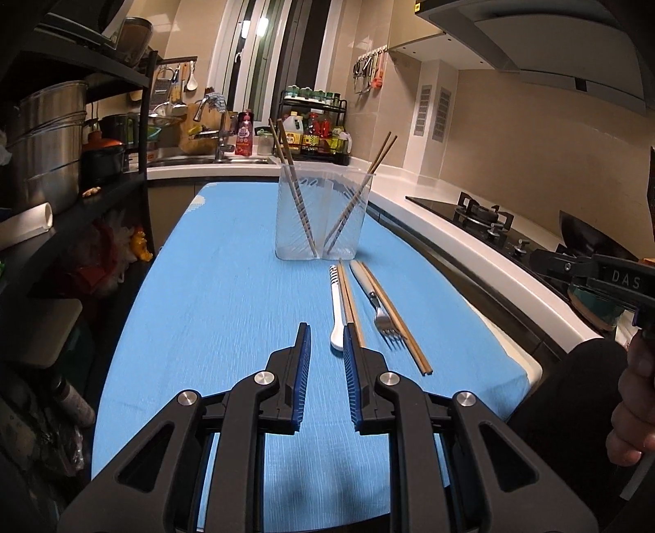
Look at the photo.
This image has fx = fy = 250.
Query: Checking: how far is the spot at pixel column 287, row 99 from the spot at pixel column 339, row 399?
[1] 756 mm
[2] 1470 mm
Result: 2
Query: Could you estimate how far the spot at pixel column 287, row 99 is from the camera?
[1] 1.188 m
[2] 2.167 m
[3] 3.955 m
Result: 1
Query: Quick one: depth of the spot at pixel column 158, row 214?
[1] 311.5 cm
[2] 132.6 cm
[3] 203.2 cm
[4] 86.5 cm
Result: 4
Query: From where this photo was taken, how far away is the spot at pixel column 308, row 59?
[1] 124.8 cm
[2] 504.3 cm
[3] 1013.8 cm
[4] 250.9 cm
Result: 1
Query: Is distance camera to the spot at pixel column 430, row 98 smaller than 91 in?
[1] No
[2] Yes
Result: 2
